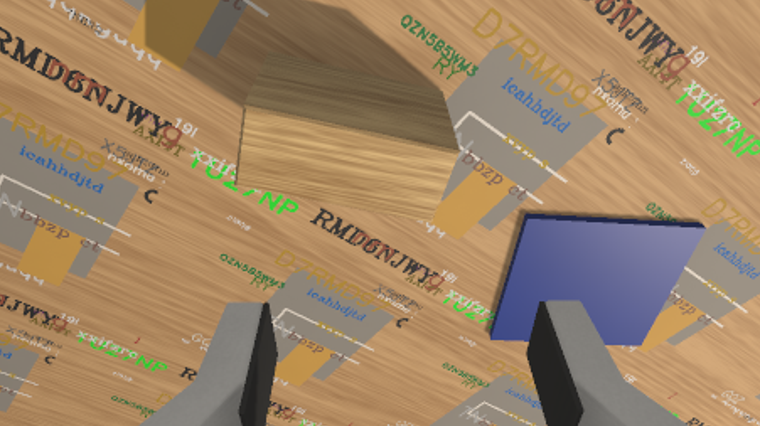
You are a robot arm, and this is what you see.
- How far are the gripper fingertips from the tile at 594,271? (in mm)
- 206 millimeters, roughly.
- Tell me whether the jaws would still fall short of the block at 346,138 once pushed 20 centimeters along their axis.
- No
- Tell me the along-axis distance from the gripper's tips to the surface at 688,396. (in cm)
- 13.1 centimeters along the approach axis.
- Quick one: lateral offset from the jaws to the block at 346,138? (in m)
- About 0.018 meters left.
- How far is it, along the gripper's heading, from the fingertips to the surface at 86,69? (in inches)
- Something like 5.2 inches.
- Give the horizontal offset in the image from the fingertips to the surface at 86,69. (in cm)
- I'd say 13.8 centimeters left.
